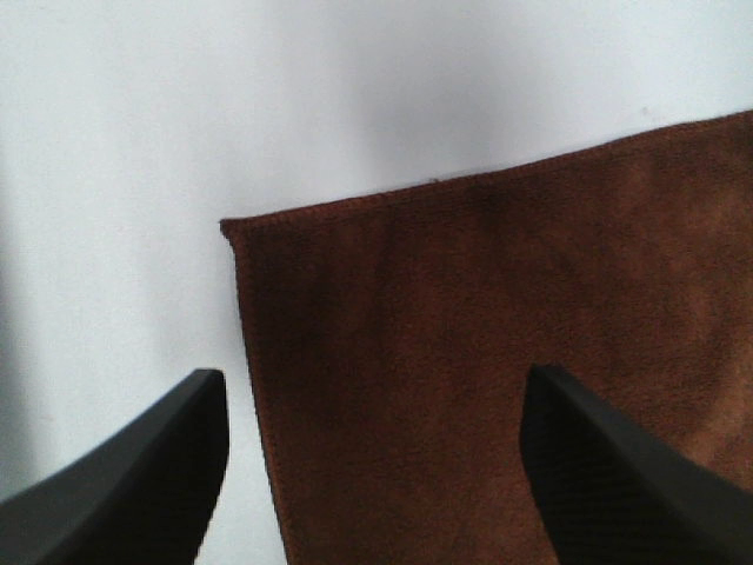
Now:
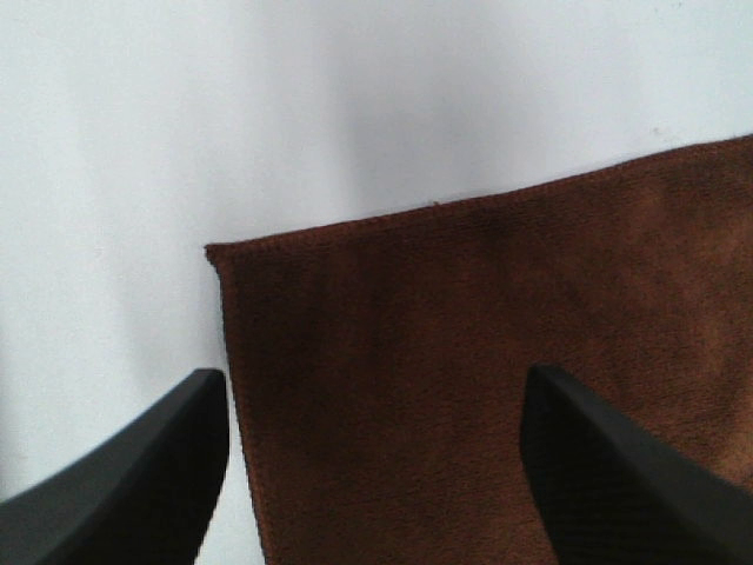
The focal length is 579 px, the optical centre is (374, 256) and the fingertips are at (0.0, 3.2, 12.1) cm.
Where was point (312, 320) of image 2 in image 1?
[320, 291]
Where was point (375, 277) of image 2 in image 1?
[379, 249]
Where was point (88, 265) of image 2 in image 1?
[112, 238]
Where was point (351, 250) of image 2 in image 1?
[356, 224]
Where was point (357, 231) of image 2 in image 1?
[361, 206]
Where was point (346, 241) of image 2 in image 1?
[351, 216]
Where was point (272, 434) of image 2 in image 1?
[283, 397]
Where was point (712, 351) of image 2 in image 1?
[698, 319]
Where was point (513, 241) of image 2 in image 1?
[509, 216]
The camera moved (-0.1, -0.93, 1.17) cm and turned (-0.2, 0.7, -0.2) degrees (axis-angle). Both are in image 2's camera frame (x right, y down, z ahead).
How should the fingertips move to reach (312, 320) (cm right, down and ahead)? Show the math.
In image 1: (320, 291)
Lens distortion: small
Without the rotation = (320, 291) rotated by (0.2, -0.7, 0.2) degrees = (313, 289)
Shift in y = 289 - 320 = -31 px
Pixels from centre = 289 - 256 = 33 px
Depth = (focal length * move down - pixels from centre * move ahead) / shift = (579 * (-0.93) - 33 * 1.17) / (-31) = (-538.47 - 38.61) / (-31) = -577.08 / (-31) = 18.6 cm
Right of the camera = (x - centre x) * depth / focal length = (312 - 374) * 18.6 / 579 = -2.0 cm
Down from the camera = (y - centre y) * depth / focal length = (320 - 256) * 18.6 / 579 = 2.1 cm
From the fingertips = (right, down, depth) - fingertips = (-2.0, 2.1, 18.6) - (0.0, 3.2, 12.1) = (-2.0, -1.1, 6.5) cm
If I closed now, would that point be between the fingertips? no
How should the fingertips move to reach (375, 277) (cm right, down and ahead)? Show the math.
In image 1: (379, 249)
Lens distortion: small
Without the rotation = (379, 249) rotated by (0.2, -0.7, 0.2) degrees = (372, 247)
Shift in y = 247 - 277 = -30 px
Pixels from centre = 247 - 256 = -9 px
Depth = (focal length * move down - pixels from centre * move ahead) / shift = (579 * (-0.93) - (-9) * 1.17) / (-30) = (-538.47 - (-10.53)) / (-30) = -527.94 / (-30) = 17.6 cm
Right of the camera = (x - centre x) * depth / focal length = (375 - 374) * 17.6 / 579 = 0.0 cm
Down from the camera = (y - centre y) * depth / focal length = (277 - 256) * 17.6 / 579 = 0.6 cm
From the fingertips = (right, down, depth) - fingertips = (0.0, 0.6, 17.6) - (0.0, 3.2, 12.1) = (0.0, -2.6, 5.5) cm
If I closed now, would that point be between the fingertips? no
